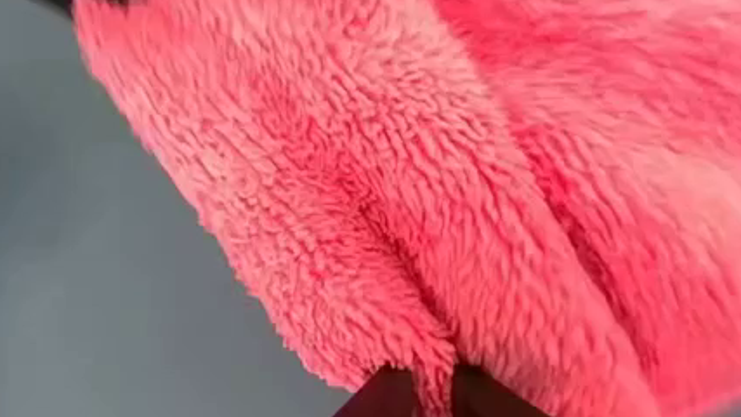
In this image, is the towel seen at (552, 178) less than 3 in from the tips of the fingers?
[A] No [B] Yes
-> B
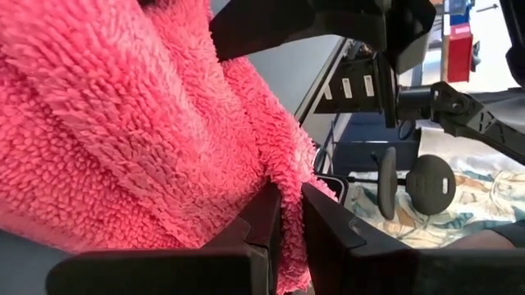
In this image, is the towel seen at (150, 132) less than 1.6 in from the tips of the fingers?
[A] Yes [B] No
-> B
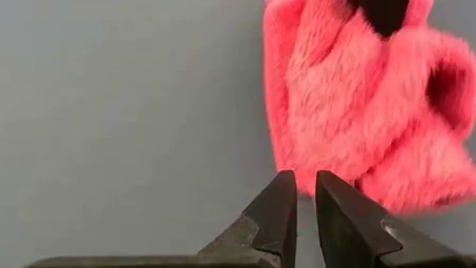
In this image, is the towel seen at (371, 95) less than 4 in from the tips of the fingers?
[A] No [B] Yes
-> B
